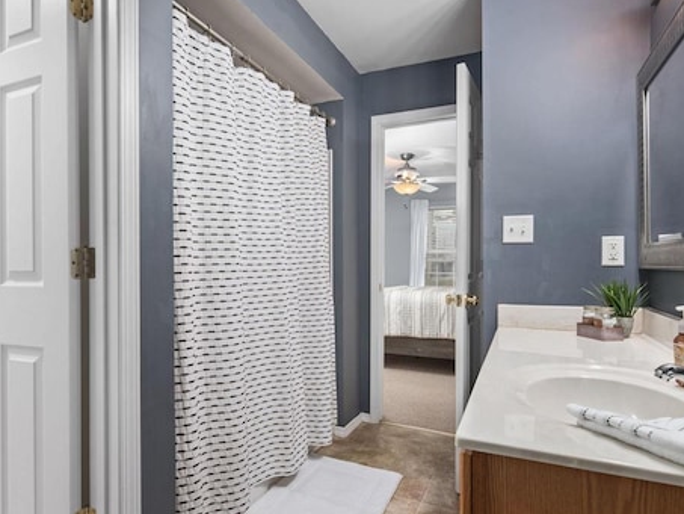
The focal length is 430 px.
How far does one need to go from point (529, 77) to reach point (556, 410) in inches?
61.2

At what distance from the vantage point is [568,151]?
6.22 feet

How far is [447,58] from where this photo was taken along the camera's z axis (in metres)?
2.84

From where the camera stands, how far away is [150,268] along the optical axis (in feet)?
4.05

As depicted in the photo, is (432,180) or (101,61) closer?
(101,61)

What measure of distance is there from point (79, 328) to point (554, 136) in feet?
6.40

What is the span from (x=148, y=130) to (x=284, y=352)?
1.20m

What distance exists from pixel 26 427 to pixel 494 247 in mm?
1900

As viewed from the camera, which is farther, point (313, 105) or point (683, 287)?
point (313, 105)

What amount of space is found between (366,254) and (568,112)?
151 cm

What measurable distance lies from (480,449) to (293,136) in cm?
187

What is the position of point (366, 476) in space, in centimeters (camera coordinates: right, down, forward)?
(12, 113, 218)

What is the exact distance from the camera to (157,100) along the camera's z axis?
1.27 meters

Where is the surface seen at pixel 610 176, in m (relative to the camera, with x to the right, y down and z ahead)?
(1.09, -0.33, 1.85)

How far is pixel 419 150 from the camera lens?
17.5 ft

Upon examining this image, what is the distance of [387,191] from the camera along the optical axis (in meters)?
7.61

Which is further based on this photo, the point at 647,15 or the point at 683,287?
the point at 647,15

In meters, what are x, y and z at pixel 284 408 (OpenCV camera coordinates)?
(-0.28, 0.74, 2.03)

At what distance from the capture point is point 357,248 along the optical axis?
3.01 meters

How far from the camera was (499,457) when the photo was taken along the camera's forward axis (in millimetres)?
672

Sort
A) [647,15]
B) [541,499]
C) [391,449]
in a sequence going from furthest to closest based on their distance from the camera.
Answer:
[391,449]
[647,15]
[541,499]

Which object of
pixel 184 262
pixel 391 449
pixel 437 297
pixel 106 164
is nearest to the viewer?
pixel 106 164

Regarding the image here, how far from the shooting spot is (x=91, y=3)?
1.19 meters
